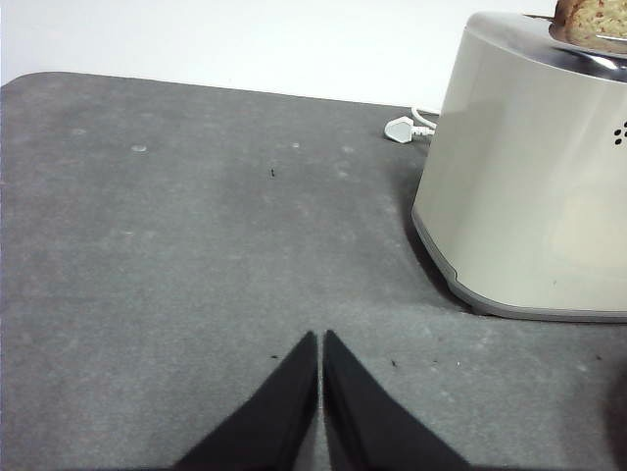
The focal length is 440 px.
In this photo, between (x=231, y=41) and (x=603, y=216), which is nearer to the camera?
(x=603, y=216)

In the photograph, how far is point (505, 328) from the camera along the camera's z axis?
319 millimetres

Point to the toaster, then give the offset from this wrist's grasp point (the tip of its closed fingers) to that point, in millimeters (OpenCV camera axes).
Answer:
(529,167), offset (119, -69, 134)

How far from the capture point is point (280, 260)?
1.157ft

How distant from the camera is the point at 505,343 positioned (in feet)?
1.002

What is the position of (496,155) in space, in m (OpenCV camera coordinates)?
(0.106, -0.049, 0.271)

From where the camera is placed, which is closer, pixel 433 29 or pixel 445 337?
pixel 445 337

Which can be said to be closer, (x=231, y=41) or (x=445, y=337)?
(x=445, y=337)

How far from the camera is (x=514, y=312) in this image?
1.010 feet

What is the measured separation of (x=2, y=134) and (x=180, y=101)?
8.87 inches

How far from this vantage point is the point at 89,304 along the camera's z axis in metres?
0.288

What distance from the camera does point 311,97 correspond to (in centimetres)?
72.7

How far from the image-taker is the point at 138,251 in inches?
13.36

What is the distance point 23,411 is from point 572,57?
12.93 inches

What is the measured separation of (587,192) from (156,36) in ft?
2.043

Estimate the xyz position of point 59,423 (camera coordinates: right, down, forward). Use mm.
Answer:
(-129, 93, 220)

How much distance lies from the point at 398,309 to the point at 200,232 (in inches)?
6.84

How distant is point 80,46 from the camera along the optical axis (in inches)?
25.63
